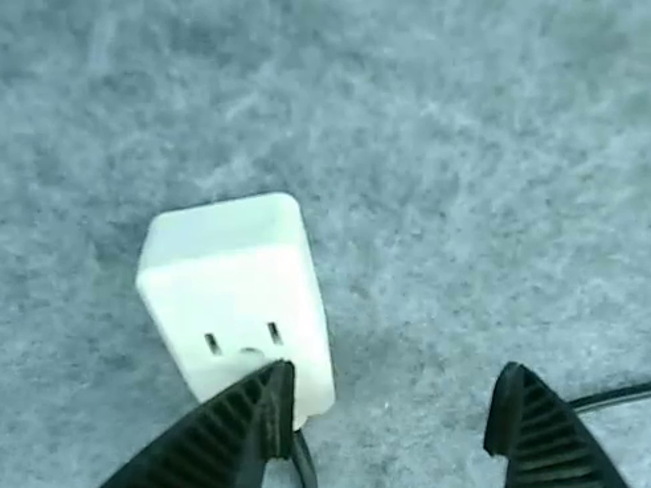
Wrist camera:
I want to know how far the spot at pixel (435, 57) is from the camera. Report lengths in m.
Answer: 0.100 metres.
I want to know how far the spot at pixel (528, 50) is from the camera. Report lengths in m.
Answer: 0.099 metres.
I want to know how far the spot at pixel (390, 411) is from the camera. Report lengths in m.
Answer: 0.155 metres.
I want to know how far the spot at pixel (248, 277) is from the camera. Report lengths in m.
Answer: 0.115 metres.
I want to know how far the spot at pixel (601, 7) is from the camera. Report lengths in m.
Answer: 0.095 metres.
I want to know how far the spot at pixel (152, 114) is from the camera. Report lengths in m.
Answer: 0.106 metres.
